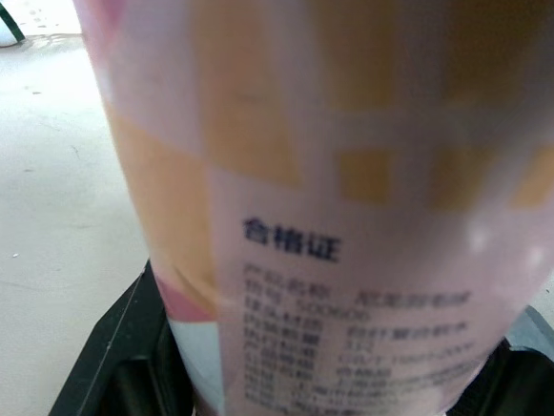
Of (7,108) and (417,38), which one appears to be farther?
(7,108)

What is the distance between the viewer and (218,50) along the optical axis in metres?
0.040

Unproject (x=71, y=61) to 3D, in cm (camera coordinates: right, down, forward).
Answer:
(-12.7, -9.0, 22.8)

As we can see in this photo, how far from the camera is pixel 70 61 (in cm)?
22.8

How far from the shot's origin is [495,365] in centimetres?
6.1

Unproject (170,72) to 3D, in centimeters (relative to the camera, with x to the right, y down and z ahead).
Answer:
(-1.2, -1.6, 4.3)

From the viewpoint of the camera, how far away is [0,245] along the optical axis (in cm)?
12.4

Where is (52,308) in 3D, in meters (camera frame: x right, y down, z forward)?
(-0.065, 0.029, 0.109)

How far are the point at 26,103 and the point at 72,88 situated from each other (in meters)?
0.025

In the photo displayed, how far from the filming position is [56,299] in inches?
4.37

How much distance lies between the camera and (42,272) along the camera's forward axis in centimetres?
11.7

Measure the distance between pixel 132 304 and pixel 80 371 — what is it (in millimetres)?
13

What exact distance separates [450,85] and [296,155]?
0.70 inches

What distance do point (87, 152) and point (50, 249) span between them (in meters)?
0.056

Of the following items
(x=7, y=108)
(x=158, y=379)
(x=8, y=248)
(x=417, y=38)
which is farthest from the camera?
(x=7, y=108)

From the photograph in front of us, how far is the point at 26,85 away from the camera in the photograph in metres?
0.202

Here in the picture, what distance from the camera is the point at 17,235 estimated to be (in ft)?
0.418

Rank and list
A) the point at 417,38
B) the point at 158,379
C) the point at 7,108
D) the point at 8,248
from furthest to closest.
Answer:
the point at 7,108
the point at 8,248
the point at 158,379
the point at 417,38

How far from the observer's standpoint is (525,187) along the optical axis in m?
0.046

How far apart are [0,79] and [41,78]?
20 mm

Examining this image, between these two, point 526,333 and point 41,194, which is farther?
point 41,194

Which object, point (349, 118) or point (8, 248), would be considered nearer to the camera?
point (349, 118)

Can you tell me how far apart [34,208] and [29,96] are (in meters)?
0.091
